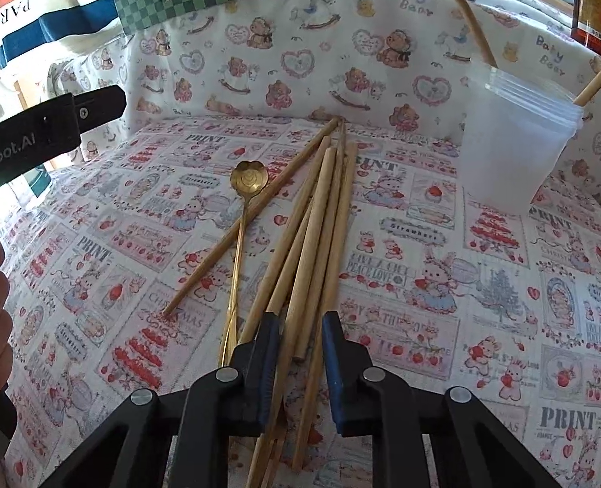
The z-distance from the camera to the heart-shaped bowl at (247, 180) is 196 mm.
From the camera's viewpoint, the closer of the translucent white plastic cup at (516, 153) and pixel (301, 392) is pixel (301, 392).
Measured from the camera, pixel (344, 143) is 244 mm away.
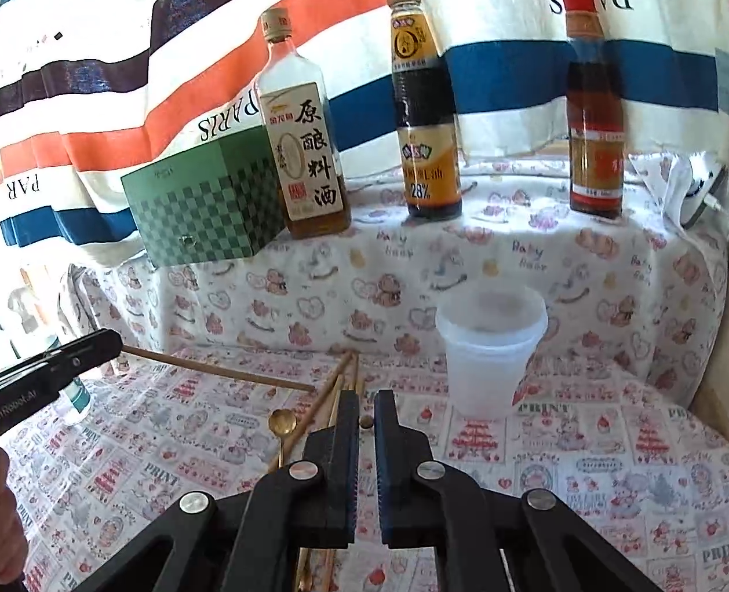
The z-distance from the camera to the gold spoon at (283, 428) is 319 mm.
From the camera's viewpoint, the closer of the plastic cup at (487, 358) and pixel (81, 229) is the plastic cup at (487, 358).
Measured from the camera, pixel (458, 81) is 266 mm away.
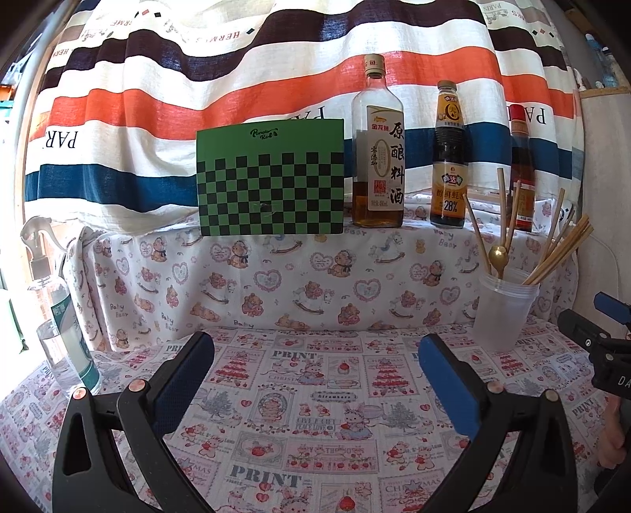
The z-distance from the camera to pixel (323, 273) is 315 mm.
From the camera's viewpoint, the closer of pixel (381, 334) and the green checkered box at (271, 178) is the green checkered box at (271, 178).
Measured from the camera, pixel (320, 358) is 279 mm away.
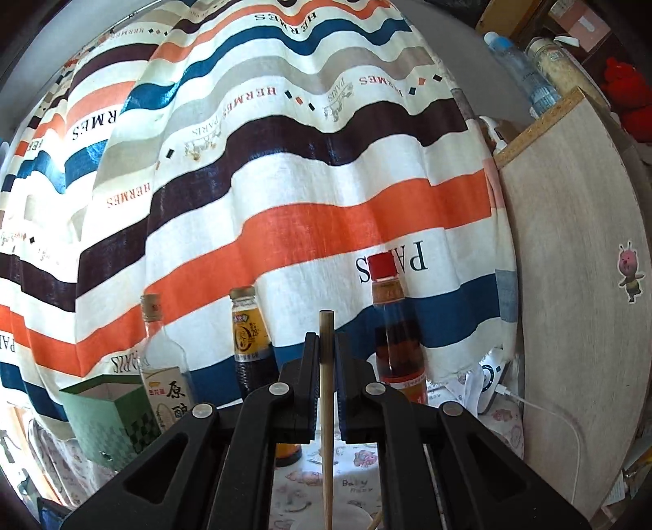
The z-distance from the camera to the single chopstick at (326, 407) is 119 mm.
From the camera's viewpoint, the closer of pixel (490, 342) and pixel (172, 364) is pixel (172, 364).
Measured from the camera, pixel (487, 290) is 297 mm away.
